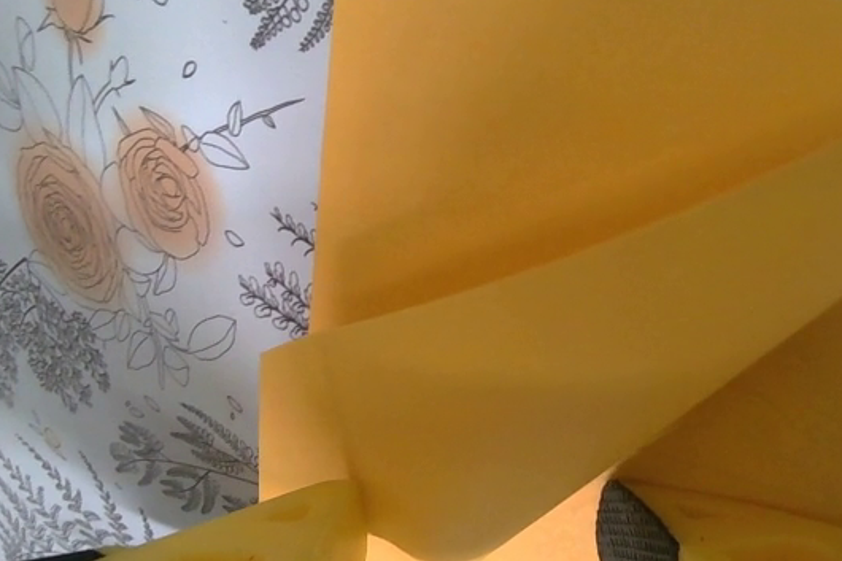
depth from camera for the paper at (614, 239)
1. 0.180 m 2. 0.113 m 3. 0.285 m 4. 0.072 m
4
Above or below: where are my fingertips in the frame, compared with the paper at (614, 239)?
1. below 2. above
1
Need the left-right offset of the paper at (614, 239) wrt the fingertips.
right: 0.013 m
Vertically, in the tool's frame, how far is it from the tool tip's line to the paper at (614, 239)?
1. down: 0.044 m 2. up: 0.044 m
2
